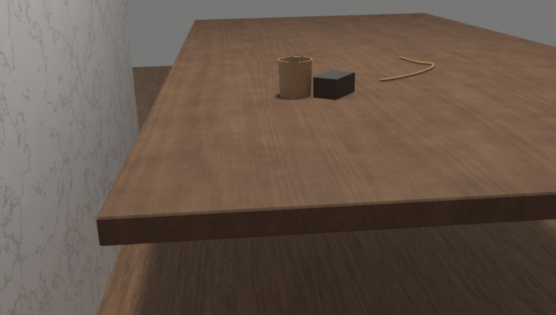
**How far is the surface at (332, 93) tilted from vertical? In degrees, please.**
0 deg

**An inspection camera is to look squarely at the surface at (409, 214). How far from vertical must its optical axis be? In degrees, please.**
90 deg

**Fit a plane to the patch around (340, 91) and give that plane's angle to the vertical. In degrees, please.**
0 deg

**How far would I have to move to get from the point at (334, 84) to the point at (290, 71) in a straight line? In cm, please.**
8 centimeters

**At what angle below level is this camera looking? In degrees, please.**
19 deg

